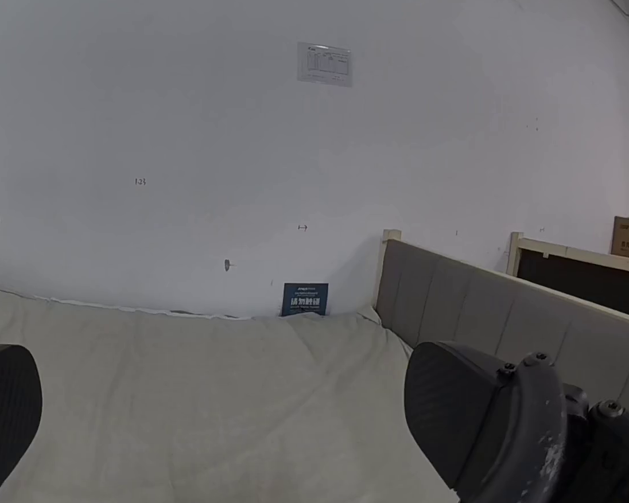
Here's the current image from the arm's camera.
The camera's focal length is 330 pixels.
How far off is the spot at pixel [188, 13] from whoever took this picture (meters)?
The depth is 0.927 meters.
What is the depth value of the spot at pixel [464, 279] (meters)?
I'd estimate 0.807 meters.
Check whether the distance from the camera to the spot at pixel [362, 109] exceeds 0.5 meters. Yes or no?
yes
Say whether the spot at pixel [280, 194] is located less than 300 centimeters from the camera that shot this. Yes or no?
yes
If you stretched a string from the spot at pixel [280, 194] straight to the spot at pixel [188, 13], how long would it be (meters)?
The distance is about 0.791 meters.
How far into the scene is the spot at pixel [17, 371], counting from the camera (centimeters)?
Approximately 6.2 centimeters.
